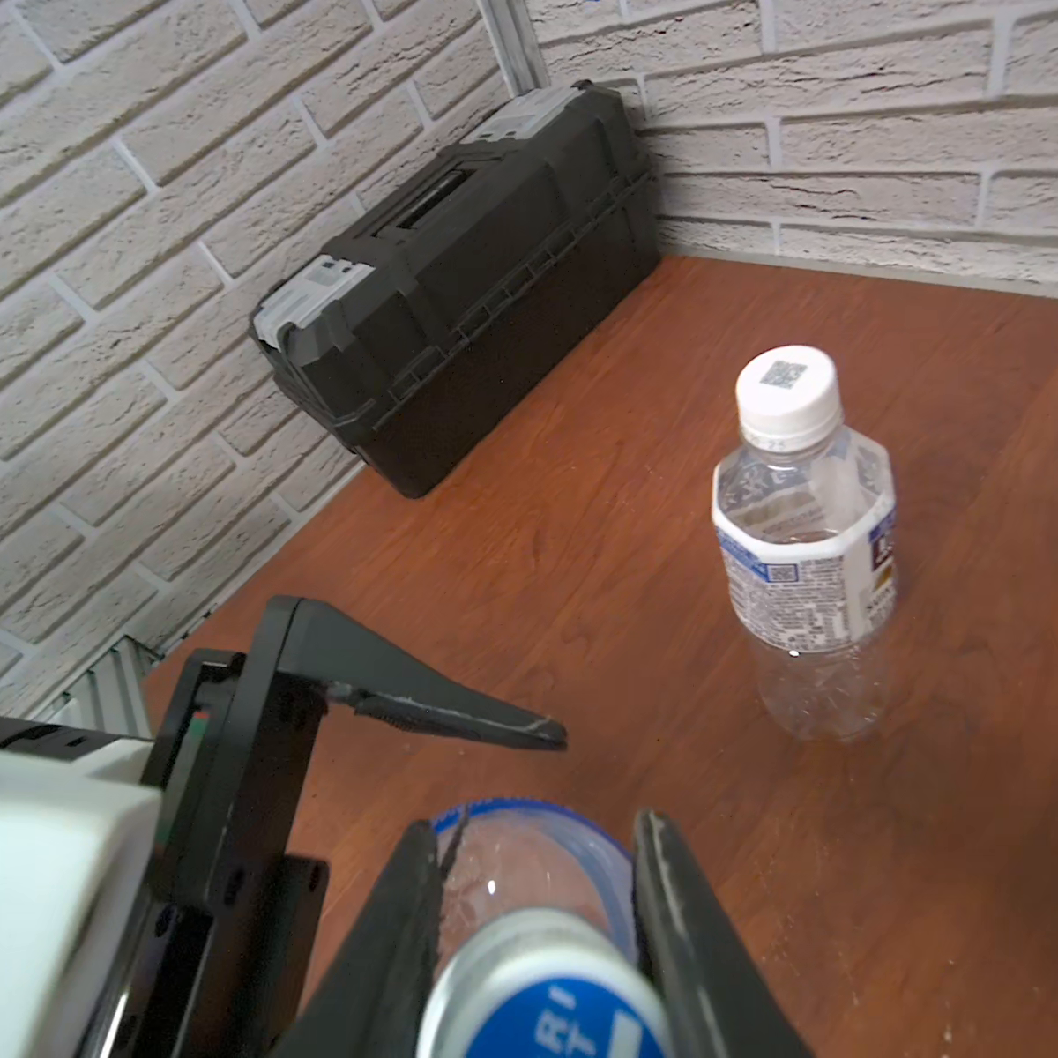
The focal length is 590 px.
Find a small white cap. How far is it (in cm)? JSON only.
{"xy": [786, 383], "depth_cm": 18.3}
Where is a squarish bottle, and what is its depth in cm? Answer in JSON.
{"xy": [803, 490], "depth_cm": 19.7}
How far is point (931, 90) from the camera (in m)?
0.426
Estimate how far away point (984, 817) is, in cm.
27.3
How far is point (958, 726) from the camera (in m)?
0.299
